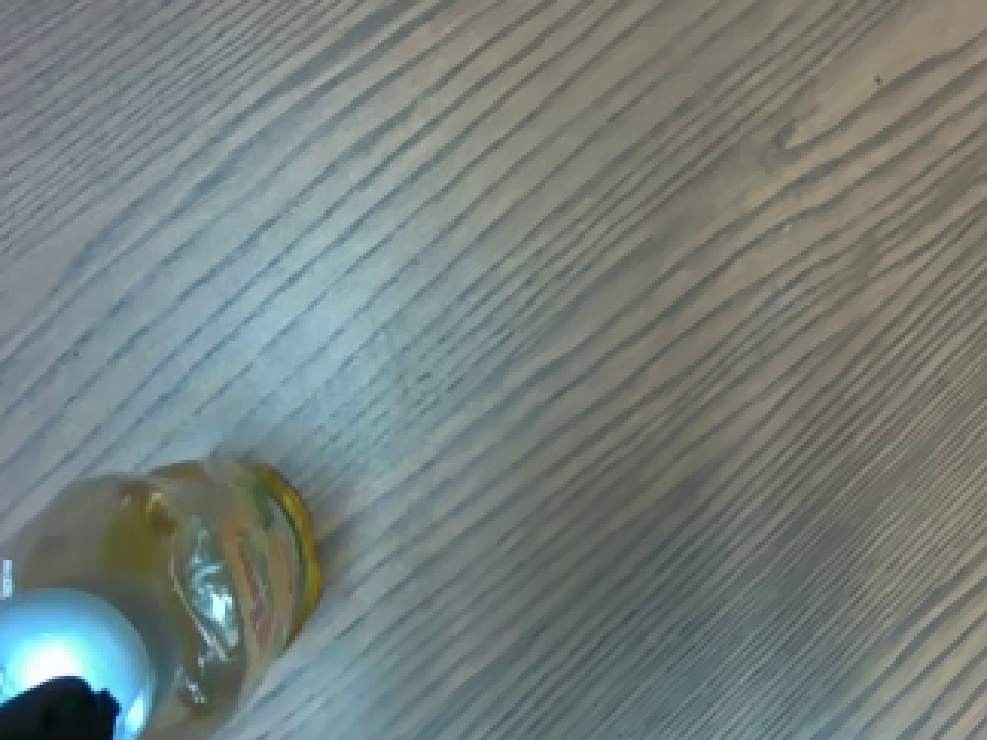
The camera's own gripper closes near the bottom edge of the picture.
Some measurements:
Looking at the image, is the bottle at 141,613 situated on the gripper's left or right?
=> Left
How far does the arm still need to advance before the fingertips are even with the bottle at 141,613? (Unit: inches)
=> 2.5 in
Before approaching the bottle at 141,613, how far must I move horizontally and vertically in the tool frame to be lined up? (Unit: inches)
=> 3.3 in to the left and 1.4 in down
